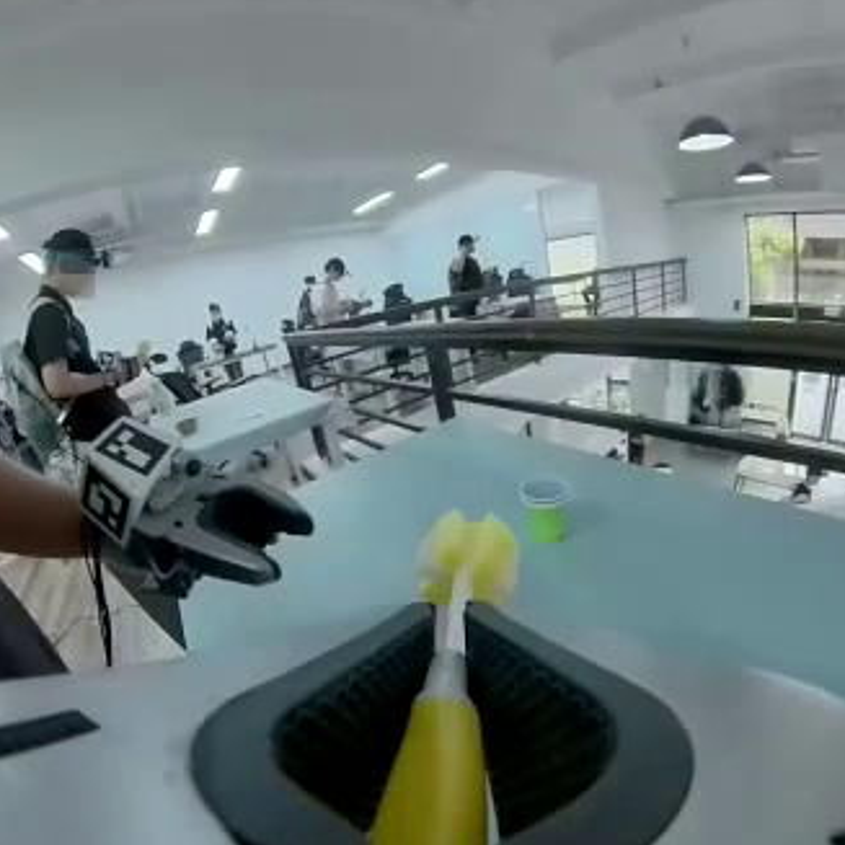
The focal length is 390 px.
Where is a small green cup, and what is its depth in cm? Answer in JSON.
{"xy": [546, 494], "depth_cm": 57.3}
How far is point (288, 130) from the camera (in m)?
2.129
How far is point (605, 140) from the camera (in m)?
4.196
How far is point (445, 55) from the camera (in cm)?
266.0
